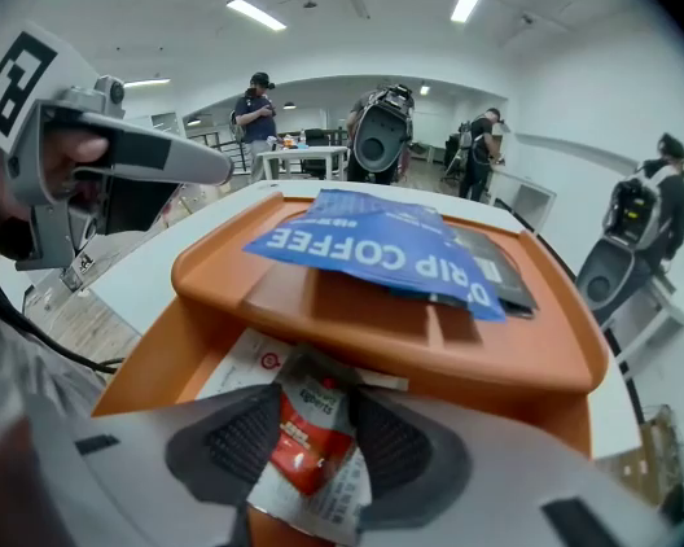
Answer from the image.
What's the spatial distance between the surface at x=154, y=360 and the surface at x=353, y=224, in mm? ~132 mm.
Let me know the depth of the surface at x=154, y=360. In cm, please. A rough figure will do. ~8 cm.
